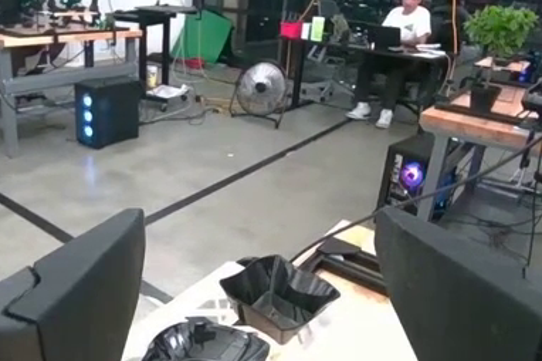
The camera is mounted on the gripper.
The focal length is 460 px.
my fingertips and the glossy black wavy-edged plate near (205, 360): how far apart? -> 0.289 meters
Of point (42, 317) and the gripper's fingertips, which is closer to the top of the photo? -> the gripper's fingertips
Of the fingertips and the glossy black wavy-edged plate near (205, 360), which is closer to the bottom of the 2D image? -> the glossy black wavy-edged plate near (205, 360)
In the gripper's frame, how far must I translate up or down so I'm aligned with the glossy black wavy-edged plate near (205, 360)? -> 0.220 meters down
